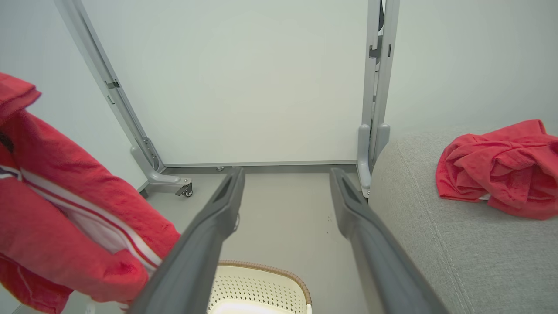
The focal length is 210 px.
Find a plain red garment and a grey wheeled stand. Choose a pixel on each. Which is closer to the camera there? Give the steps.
Plain red garment: pixel (500, 162), depth ≈ 23.7 cm
Grey wheeled stand: pixel (158, 179), depth ≈ 100.4 cm
Compare the depths: 23.7 < 100.4
Answer: plain red garment
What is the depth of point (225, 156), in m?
1.034
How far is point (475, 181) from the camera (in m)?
0.285
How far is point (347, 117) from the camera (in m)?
0.817
